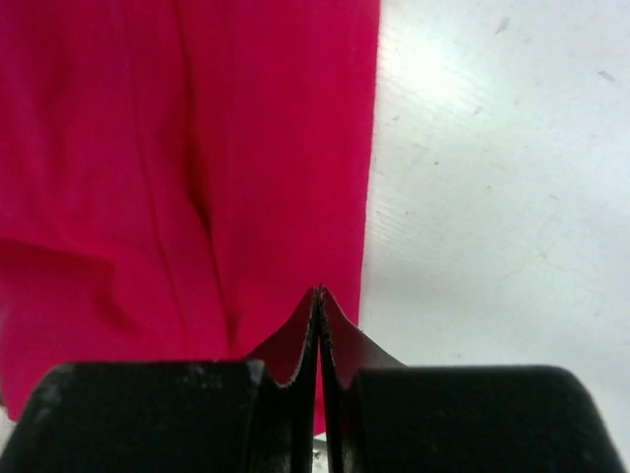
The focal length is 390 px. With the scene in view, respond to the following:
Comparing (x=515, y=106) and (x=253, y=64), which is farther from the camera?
(x=515, y=106)

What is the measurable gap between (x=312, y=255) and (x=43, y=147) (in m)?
0.132

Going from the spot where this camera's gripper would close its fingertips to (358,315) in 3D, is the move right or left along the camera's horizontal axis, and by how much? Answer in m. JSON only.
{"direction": "right", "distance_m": 0.022}

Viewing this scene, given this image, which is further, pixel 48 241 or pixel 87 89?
pixel 48 241

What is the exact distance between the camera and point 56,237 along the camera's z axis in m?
0.183

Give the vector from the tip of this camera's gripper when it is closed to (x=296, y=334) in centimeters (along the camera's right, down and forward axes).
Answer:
(-0.5, 0.5, -5.1)

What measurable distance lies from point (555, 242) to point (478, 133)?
85 mm

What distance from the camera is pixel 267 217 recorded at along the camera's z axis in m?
0.191

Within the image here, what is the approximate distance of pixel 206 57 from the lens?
0.162 meters

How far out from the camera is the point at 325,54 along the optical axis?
16.7cm

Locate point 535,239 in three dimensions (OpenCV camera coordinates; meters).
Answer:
(0.121, -0.002, 0.220)

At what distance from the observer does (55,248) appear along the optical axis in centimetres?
18.6

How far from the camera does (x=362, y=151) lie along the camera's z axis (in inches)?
7.38

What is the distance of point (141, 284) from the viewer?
19.5 cm

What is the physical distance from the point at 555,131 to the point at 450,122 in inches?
2.25

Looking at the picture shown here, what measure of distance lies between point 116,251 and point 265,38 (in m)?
0.121

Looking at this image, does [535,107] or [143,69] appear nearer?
[143,69]

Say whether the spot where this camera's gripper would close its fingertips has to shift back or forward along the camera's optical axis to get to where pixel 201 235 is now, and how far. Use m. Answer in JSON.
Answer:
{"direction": "forward", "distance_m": 0.043}

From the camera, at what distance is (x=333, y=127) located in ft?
0.592

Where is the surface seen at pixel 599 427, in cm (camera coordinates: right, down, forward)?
(2.3, 1.5, 3.1)

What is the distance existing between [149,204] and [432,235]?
146 mm

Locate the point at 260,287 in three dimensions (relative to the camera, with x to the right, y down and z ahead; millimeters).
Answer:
(-33, 23, 205)

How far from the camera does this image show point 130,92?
0.163m

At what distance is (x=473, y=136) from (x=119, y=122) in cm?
16.6

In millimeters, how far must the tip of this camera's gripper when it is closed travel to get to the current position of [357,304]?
77
